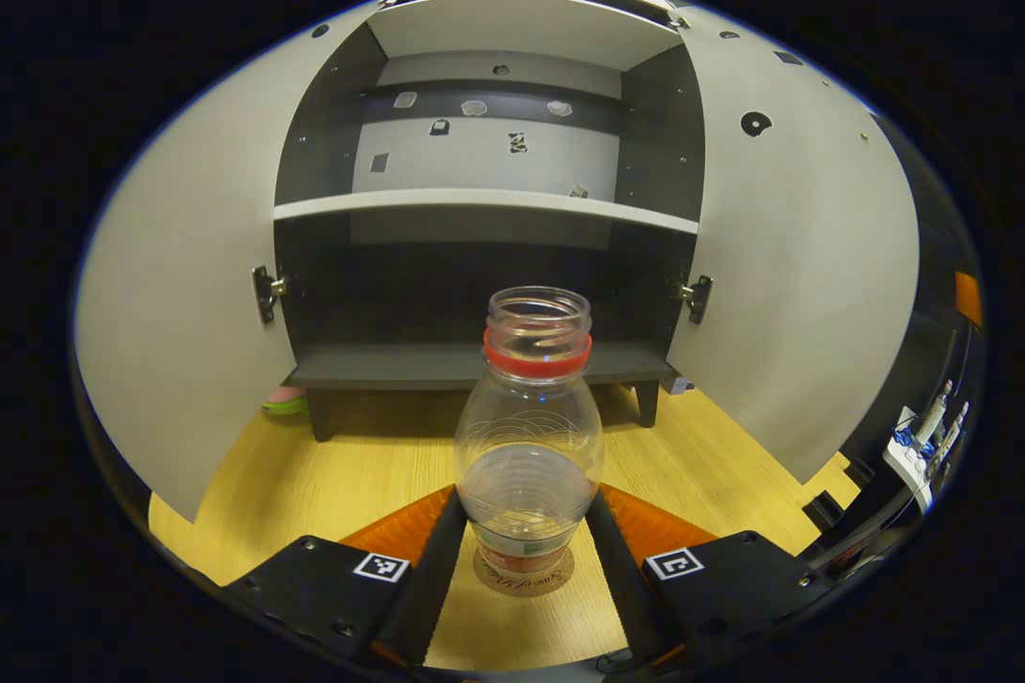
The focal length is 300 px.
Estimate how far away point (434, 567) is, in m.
0.071
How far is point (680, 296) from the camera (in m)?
0.313
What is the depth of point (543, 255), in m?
0.515
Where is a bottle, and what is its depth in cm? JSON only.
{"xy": [530, 433], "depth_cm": 9.3}
